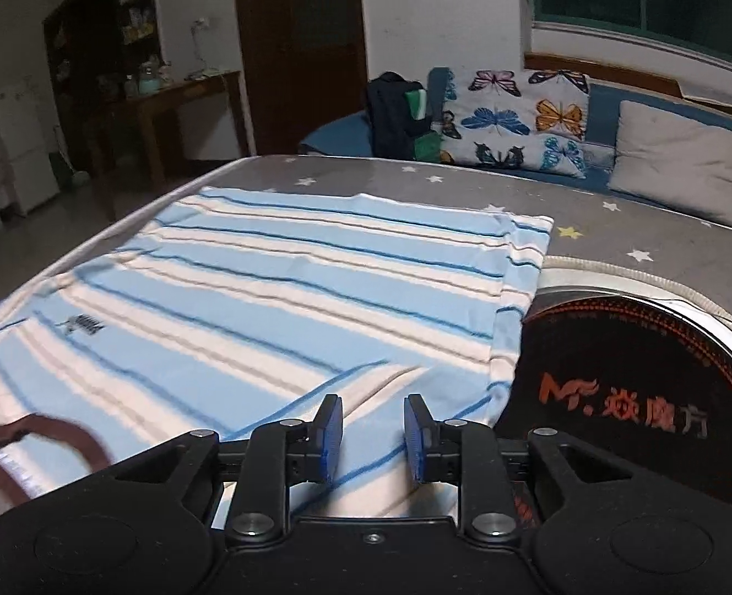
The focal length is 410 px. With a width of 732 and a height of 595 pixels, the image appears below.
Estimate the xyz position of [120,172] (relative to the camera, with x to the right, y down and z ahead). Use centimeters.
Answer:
(-242.5, -124.0, 340.8)

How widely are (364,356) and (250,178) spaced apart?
422 millimetres

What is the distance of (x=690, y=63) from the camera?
1463 millimetres

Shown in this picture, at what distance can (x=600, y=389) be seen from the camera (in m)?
0.21

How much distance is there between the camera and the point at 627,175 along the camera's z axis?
130.4 centimetres

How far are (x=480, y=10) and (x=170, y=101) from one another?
1667 mm

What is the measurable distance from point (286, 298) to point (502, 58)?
186.9 centimetres

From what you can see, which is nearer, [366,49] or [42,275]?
[42,275]

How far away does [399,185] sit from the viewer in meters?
0.48

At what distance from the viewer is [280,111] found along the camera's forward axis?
2.52m

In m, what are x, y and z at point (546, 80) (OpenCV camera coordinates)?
(0.720, -0.880, 1.378)

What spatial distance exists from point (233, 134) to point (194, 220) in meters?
2.48

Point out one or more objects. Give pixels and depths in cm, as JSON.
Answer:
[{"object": "shirt", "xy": [275, 312], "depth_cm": 28.3}]

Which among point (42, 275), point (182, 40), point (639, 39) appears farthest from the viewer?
point (182, 40)

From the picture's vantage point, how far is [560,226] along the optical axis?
0.37 meters

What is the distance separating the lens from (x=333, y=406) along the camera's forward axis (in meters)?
0.12

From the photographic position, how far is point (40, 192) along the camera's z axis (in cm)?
325.9

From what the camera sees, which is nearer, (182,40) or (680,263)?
(680,263)
